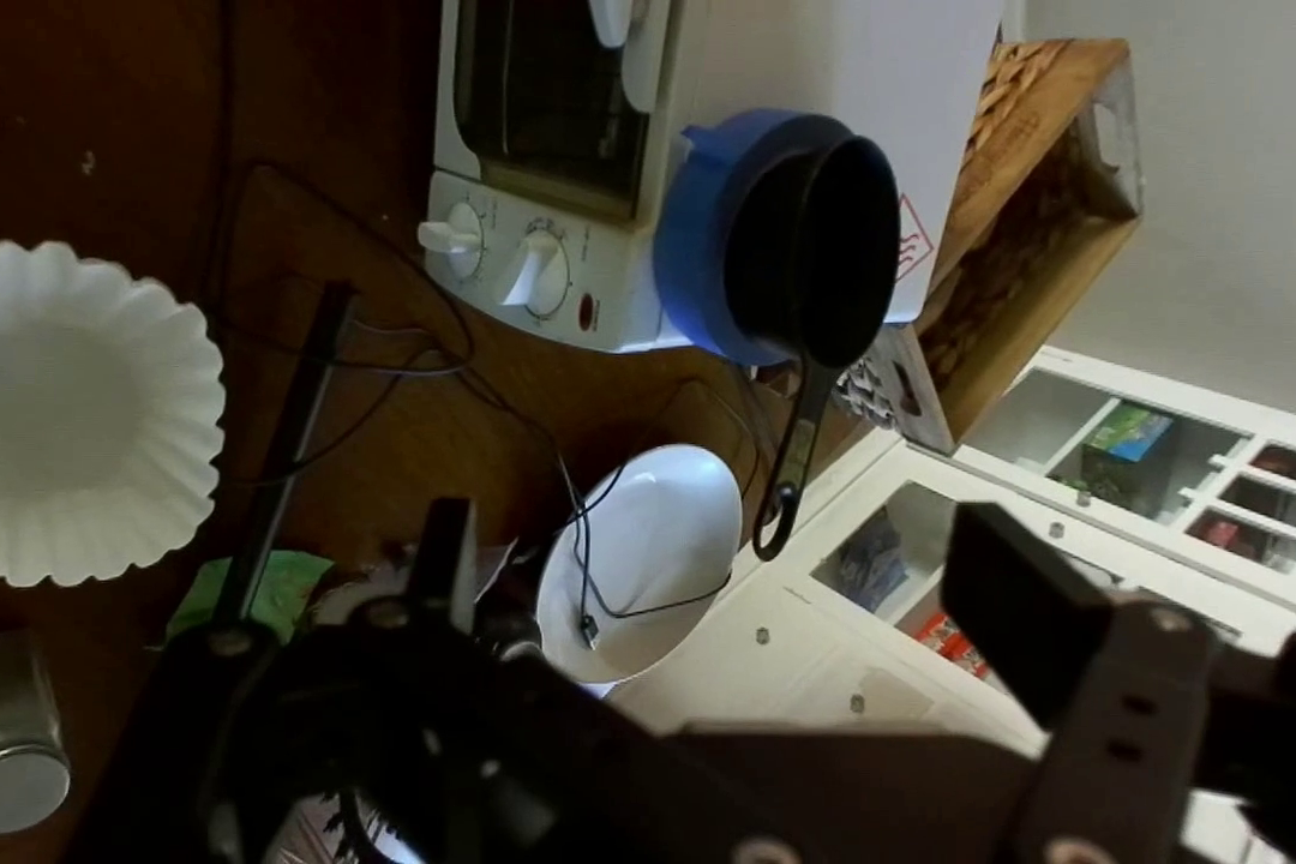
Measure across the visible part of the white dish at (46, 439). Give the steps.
Physical size ~ 15.5 cm
Opposite edges: (41, 580), (48, 243)
Size in pixels = sqrt((48 - 41)**2 + (580 - 243)**2) = 337 px
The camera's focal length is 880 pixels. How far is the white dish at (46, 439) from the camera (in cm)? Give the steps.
Distance = focal length * physical size / size in pixels = 880 * 15.5 / 337 = 40.5 cm
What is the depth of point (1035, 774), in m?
0.08
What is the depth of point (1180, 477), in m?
2.02
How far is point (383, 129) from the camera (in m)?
0.49
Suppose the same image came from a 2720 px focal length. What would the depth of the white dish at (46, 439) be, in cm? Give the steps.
Distance = focal length * physical size / size in pixels = 2720 * 15.5 / 337 = 125.1 cm
